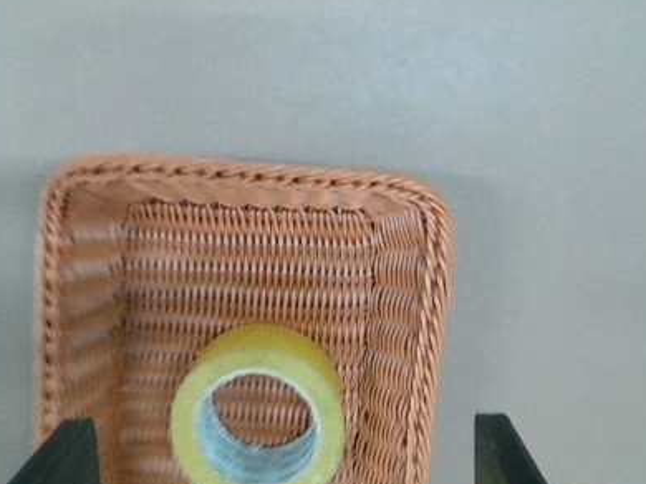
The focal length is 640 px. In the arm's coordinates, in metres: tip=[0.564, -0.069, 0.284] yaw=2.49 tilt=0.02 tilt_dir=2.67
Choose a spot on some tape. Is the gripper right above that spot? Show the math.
Tape: pixel (245, 476)
Where the gripper would land: (300, 236)
Error right in the picture ≈ -0.039 m
Error up in the picture ≈ -0.155 m
Picture right, in the arm's axes = (cos(yaw), sin(yaw)) = (cos(2.49), sin(2.49)) = (-0.795, 0.606)
Picture up, in the arm's axes = (-sin(yaw), cos(yaw)) = (-0.606, -0.795)
Move = error right · picture right + error up · picture up = -0.039 · (-0.795, 0.606) + (-0.155) · (-0.606, -0.795) = (0.125, 0.100) m
New position = tip + move = (0.564, -0.069) + (0.125, 0.100) = (0.689, 0.031) m
Distance to move = √(0.125² + 0.100²) = 0.160 m
Lined up (within 0.02 m)? 0.160 ≥ 0.02, so no
